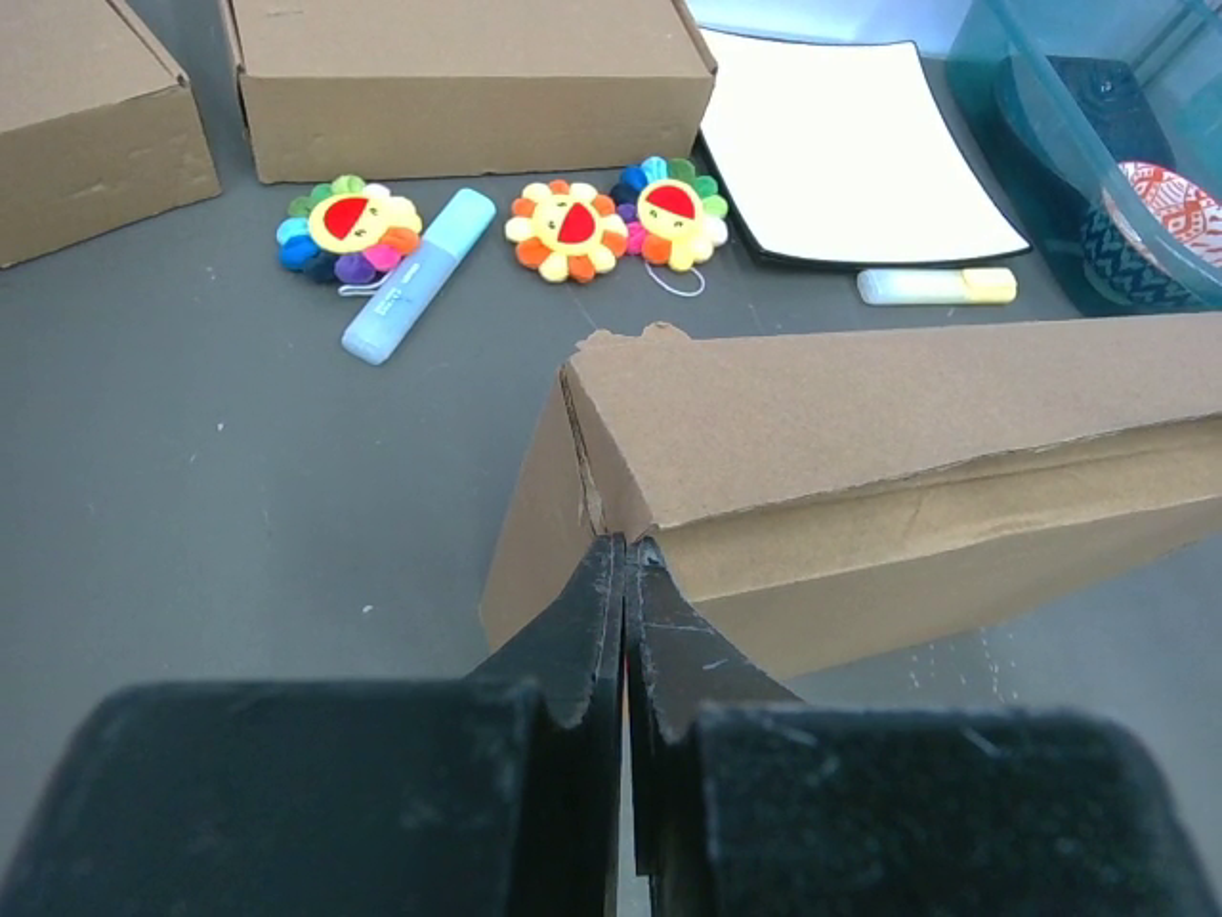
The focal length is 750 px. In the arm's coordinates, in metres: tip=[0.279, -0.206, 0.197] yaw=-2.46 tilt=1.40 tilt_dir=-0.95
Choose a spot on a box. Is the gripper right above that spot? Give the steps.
Box: at (663, 440)
Spot straight below the gripper: (625, 555)
Gap right in the picture ≈ 0.007 m
Gap up in the picture ≈ 0.024 m
Picture right, in the arm's axes = (cos(yaw), sin(yaw)) = (cos(-2.46), sin(-2.46)) = (-0.777, -0.630)
Picture up, in the arm's axes = (-sin(yaw), cos(yaw)) = (0.630, -0.777)
Move = gap right × picture right + gap up × picture up = 0.007 × (-0.777, -0.630) + 0.024 × (0.630, -0.777) = (0.010, -0.023) m
New position = tip + move = (0.279, -0.206) + (0.010, -0.023) = (0.289, -0.229) m
Distance to move = √(0.010² + (-0.023)²) = 0.025 m
Lined up (within 0.02 m)? 0.025 ≥ 0.02, so no
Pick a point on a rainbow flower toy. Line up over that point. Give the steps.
Rainbow flower toy: at (346, 234)
Spot straight below the gripper: (625, 555)
Gap right in the picture ≈ -0.100 m
Gap up in the picture ≈ 0.224 m
Picture right, in the arm's axes = (cos(yaw), sin(yaw)) = (cos(-2.46), sin(-2.46)) = (-0.777, -0.630)
Picture up, in the arm's axes = (-sin(yaw), cos(yaw)) = (0.630, -0.777)
Move = gap right × picture right + gap up × picture up = -0.100 × (-0.777, -0.630) + 0.224 × (0.630, -0.777) = (0.219, -0.111) m
New position = tip + move = (0.279, -0.206) + (0.219, -0.111) = (0.498, -0.317) m
Distance to move = √(0.219² + (-0.111)²) = 0.246 m
Lined up to begin with (within 0.02 m)? 0.246 ≥ 0.02, so no
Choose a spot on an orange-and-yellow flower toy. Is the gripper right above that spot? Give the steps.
Orange-and-yellow flower toy: at (566, 228)
Spot straight below the gripper: (625, 555)
Gap right in the picture ≈ 0.010 m (measured in the arm's xy plane; from this camera angle, the point appears left of the landing spot)
Gap up in the picture ≈ 0.256 m
Picture right, in the arm's axes = (cos(yaw), sin(yaw)) = (cos(-2.46), sin(-2.46)) = (-0.777, -0.630)
Picture up, in the arm's axes = (-sin(yaw), cos(yaw)) = (0.630, -0.777)
Move = gap right × picture right + gap up × picture up = 0.010 × (-0.777, -0.630) + 0.256 × (0.630, -0.777) = (0.154, -0.205) m
New position = tip + move = (0.279, -0.206) + (0.154, -0.205) = (0.433, -0.411) m
Distance to move = √(0.154² + (-0.205)²) = 0.256 m
Lined up (within 0.02 m)? 0.256 ≥ 0.02, so no
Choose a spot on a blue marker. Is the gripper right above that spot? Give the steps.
Blue marker: at (401, 300)
Spot straight below the gripper: (625, 555)
Gap right in the picture ≈ -0.068 m
Gap up in the picture ≈ 0.192 m
Picture right, in the arm's axes = (cos(yaw), sin(yaw)) = (cos(-2.46), sin(-2.46)) = (-0.777, -0.630)
Picture up, in the arm's axes = (-sin(yaw), cos(yaw)) = (0.630, -0.777)
Move = gap right × picture right + gap up × picture up = -0.068 × (-0.777, -0.630) + 0.192 × (0.630, -0.777) = (0.174, -0.106) m
New position = tip + move = (0.279, -0.206) + (0.174, -0.106) = (0.453, -0.312) m
Distance to move = √(0.174² + (-0.106)²) = 0.204 m
Lined up (within 0.02 m)? 0.204 ≥ 0.02, so no
